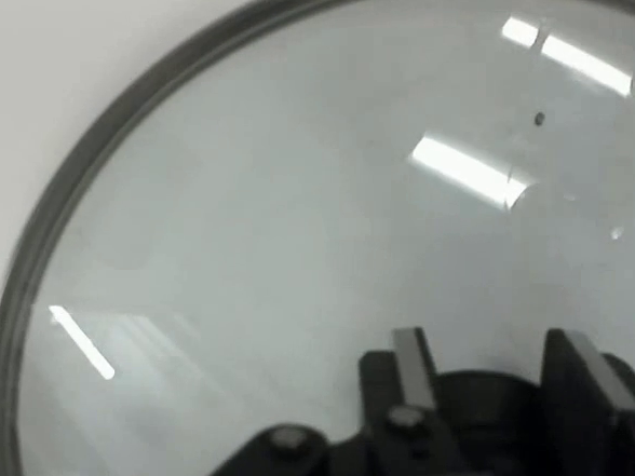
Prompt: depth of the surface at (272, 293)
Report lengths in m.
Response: 0.205

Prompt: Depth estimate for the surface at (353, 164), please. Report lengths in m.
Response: 0.201

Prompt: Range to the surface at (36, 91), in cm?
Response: 20.8

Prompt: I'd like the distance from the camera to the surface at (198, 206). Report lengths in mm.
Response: 205

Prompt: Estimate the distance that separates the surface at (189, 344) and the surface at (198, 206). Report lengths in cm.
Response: 3.6

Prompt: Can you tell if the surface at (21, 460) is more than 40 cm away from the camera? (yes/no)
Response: no

